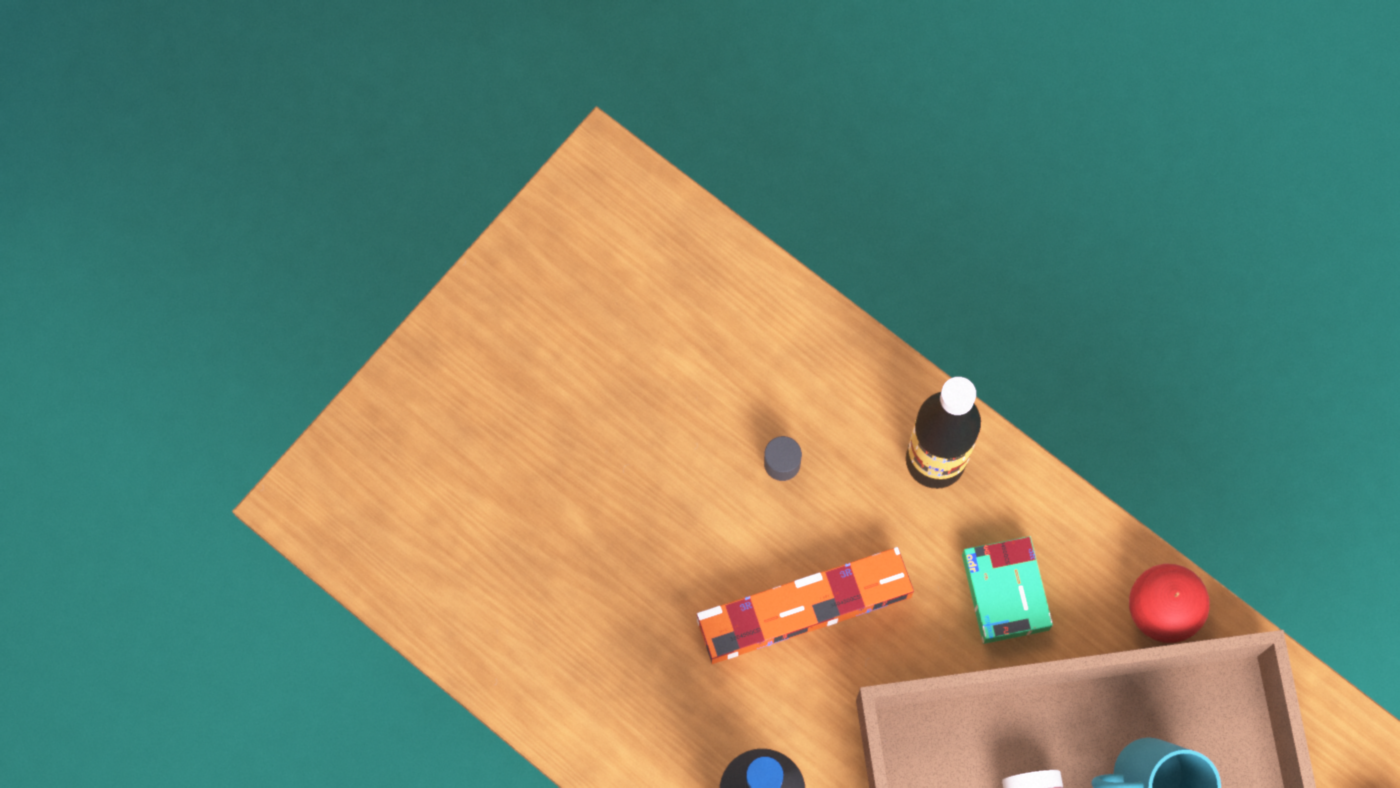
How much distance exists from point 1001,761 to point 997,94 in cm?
124.9

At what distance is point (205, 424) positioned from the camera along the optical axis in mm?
3106

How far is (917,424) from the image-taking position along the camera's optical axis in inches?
86.62

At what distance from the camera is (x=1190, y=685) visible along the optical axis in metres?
2.27

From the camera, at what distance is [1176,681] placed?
2.27 metres

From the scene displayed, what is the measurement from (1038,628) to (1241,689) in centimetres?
20.4

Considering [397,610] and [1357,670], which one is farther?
[1357,670]

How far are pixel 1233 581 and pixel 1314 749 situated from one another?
799mm

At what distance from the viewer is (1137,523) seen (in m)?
2.31

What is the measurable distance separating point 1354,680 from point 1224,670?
2.646ft

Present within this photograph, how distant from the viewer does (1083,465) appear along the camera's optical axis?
121.34 inches

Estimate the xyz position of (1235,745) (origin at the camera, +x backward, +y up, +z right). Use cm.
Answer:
(-224.9, -33.5, 51.0)

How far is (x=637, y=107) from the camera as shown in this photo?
3.23 meters

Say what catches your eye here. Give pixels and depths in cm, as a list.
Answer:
- bottle (944,435): 217.2 cm
- box (1006,590): 226.8 cm

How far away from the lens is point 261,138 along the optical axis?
10.564 feet

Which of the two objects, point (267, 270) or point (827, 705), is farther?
point (267, 270)

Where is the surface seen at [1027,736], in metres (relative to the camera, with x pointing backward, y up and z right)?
(-2.253, -0.327, 0.313)

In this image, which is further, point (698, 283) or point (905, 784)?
point (698, 283)
